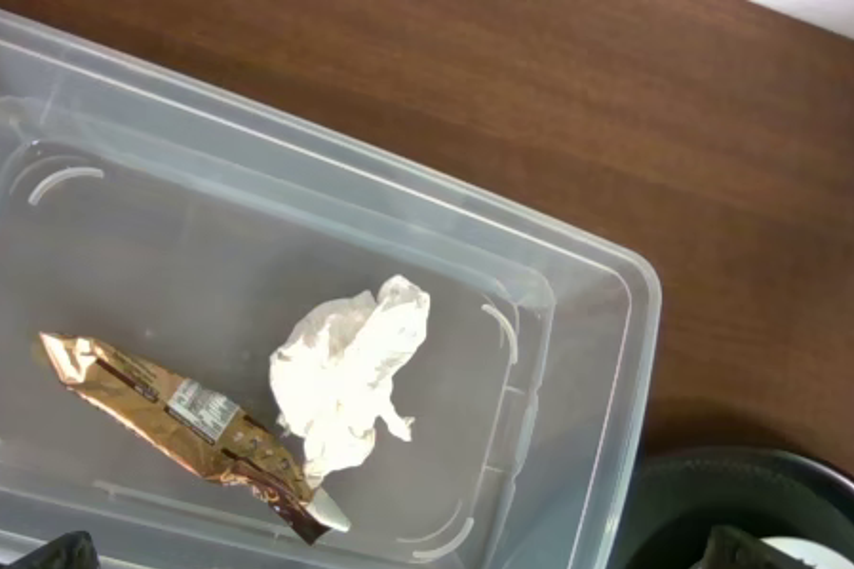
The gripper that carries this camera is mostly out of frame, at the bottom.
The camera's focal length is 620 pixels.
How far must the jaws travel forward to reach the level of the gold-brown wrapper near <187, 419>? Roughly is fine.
Roughly 18 centimeters ahead of the tips.
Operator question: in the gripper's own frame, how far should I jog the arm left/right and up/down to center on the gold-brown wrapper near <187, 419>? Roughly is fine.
Move 11 centimeters left and 9 centimeters down.
